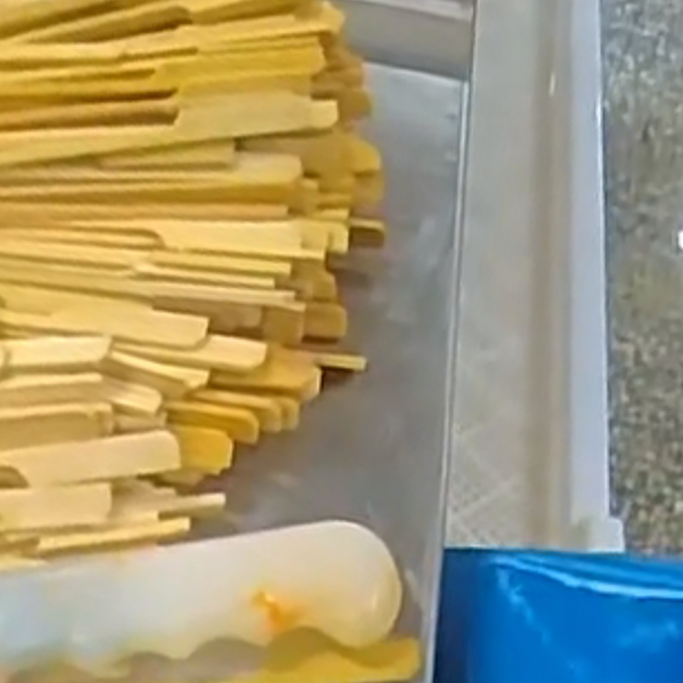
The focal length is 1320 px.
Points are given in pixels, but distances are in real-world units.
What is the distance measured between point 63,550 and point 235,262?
93 mm

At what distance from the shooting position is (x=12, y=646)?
329mm

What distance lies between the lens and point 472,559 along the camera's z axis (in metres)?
0.43

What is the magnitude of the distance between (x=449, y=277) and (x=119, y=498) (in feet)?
0.48

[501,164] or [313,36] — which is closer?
[313,36]

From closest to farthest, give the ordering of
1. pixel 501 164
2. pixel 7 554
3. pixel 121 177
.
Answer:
pixel 7 554, pixel 121 177, pixel 501 164

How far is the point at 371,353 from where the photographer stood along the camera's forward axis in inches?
16.29

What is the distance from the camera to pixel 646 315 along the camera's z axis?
5.261 ft

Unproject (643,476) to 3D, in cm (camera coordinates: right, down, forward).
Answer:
(33.1, 14.6, 147.2)

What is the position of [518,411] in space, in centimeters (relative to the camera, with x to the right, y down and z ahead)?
(12.2, 4.8, 92.1)

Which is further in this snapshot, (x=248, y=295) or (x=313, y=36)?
(x=313, y=36)

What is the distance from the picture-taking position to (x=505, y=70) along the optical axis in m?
0.93

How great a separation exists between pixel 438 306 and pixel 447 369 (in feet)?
0.09

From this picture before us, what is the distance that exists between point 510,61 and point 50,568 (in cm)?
65.7

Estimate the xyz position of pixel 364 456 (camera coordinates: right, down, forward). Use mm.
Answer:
(7, 34, 395)

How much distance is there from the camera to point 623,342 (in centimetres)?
157.5

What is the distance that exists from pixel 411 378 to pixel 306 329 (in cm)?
3.6

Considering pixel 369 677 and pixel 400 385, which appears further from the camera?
pixel 400 385

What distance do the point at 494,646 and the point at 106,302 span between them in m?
0.16

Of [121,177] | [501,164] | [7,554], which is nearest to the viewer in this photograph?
[7,554]

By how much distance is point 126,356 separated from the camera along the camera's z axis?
0.37m

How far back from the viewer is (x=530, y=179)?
3.046 feet

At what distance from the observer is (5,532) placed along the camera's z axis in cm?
35.2
